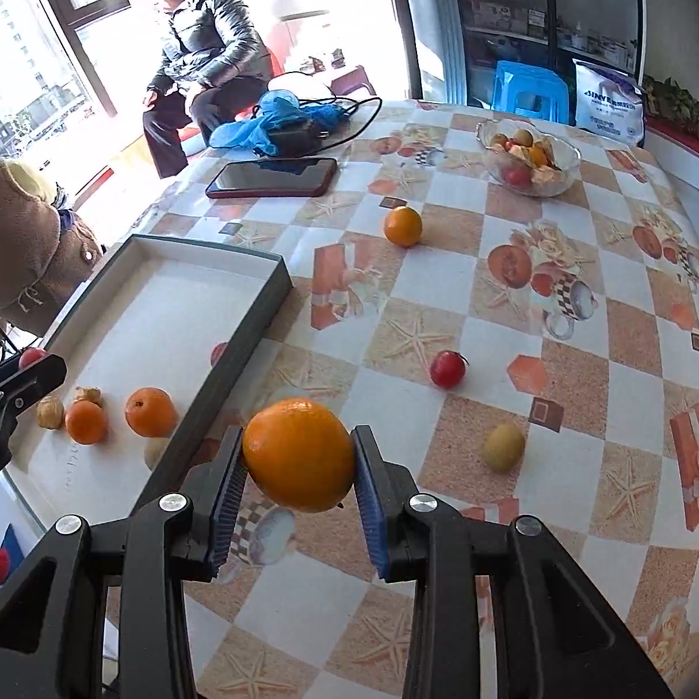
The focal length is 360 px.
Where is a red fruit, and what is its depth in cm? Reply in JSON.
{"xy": [449, 368], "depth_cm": 20.8}
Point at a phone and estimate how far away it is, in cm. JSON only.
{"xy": [271, 175], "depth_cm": 39.8}
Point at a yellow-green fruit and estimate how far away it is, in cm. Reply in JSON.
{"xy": [502, 448], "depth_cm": 17.2}
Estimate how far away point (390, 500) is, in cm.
7.9
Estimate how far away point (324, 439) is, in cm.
10.3
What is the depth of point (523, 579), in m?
0.049
